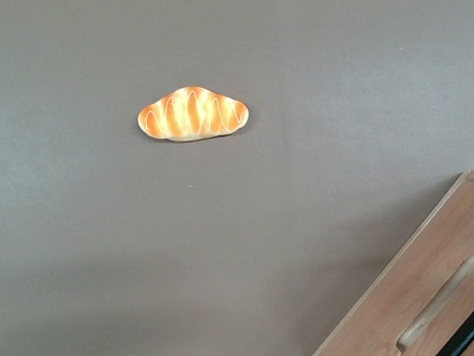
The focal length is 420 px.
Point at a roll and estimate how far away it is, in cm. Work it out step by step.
Position in the image: (192, 115)
Endpoints: (138, 123), (244, 104)
Span in the image = sqrt((244 - 138)^2 + (123 - 104)^2) = 108 px
Real span: about 12.9 cm
Depth = focal length * real span / span in the image = 420 * 12.9 / 108 = 50.2 cm
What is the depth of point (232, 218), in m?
0.537
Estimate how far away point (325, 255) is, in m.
0.546
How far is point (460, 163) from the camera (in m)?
0.535
